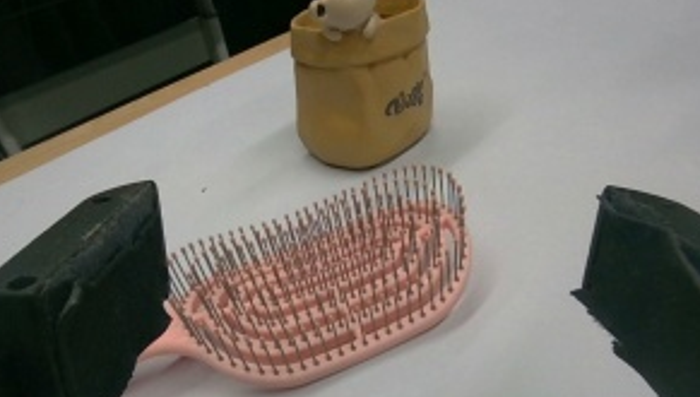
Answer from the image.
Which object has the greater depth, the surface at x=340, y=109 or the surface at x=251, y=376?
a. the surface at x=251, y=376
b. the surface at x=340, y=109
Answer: b. the surface at x=340, y=109
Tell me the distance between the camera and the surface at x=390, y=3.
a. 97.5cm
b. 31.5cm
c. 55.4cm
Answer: b. 31.5cm
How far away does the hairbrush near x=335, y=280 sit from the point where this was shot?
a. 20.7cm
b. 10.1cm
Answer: a. 20.7cm
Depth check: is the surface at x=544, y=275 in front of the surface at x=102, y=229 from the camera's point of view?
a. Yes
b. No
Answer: b. No
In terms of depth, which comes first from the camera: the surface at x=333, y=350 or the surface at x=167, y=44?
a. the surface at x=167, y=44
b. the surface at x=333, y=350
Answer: b. the surface at x=333, y=350
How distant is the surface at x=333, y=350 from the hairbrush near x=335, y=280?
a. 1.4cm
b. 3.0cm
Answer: b. 3.0cm
